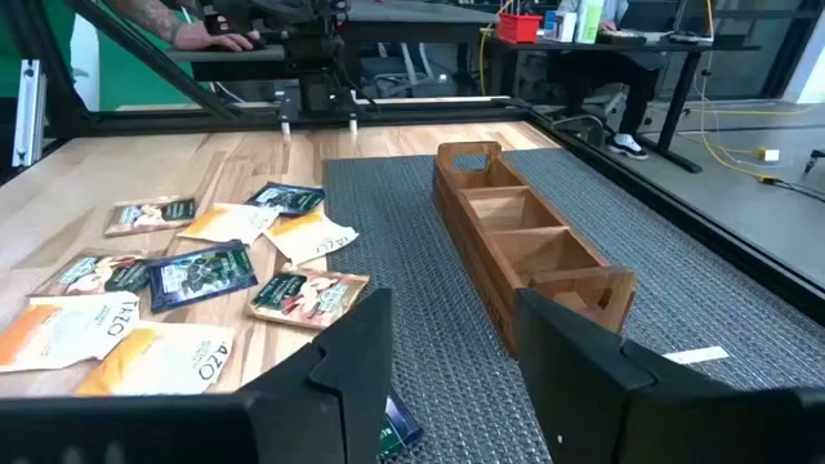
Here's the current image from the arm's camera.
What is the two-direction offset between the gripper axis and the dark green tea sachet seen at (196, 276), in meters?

left 0.193 / down 0.097

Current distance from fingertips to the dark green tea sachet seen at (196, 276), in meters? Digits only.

0.301

